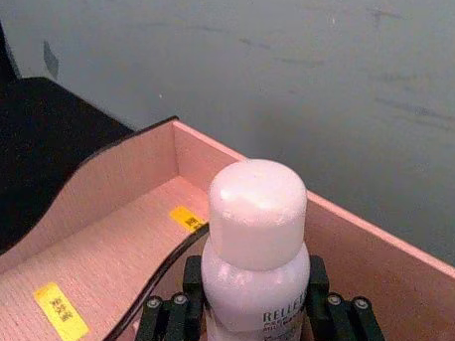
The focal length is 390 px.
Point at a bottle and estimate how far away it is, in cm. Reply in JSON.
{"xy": [254, 261], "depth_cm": 12.7}
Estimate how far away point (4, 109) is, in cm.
65.2
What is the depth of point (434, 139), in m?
0.27
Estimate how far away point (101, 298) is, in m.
0.24
